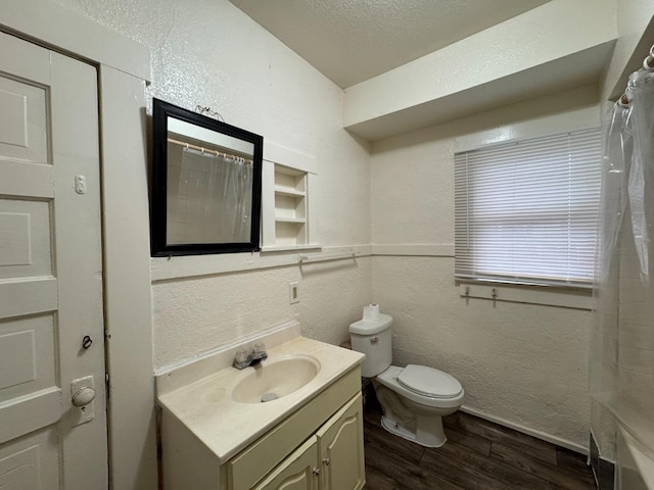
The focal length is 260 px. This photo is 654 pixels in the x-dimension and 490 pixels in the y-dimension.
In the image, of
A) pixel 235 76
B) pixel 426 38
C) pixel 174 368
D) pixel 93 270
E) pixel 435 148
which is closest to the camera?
pixel 93 270

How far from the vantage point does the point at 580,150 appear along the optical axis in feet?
5.01

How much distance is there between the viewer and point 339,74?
6.00ft

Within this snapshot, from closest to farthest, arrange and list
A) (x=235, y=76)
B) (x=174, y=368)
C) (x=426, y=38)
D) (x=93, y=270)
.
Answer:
1. (x=93, y=270)
2. (x=174, y=368)
3. (x=235, y=76)
4. (x=426, y=38)

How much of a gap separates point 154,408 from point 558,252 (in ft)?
7.45

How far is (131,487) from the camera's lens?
911 millimetres

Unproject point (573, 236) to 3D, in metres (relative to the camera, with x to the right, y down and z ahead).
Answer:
(1.50, -0.05, 1.55)

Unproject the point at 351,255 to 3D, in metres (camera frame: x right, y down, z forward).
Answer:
(0.19, 0.09, 2.03)

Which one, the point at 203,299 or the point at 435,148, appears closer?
the point at 203,299

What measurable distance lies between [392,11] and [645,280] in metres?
1.63

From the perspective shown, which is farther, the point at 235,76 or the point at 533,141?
the point at 533,141

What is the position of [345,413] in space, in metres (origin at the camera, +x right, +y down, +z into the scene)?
(0.09, 0.79, 1.19)

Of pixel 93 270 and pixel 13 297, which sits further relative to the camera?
pixel 93 270

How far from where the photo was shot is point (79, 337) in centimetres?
82

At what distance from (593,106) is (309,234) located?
1.85 meters

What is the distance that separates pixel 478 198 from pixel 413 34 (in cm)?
113

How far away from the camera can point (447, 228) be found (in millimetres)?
1964

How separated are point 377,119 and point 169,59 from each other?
1337 mm

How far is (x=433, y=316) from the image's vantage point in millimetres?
2025

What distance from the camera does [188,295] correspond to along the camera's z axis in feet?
3.60

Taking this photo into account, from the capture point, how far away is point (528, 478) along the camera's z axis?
140 centimetres

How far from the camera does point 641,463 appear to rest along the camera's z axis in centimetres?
93

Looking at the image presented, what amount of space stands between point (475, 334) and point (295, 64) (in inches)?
87.1
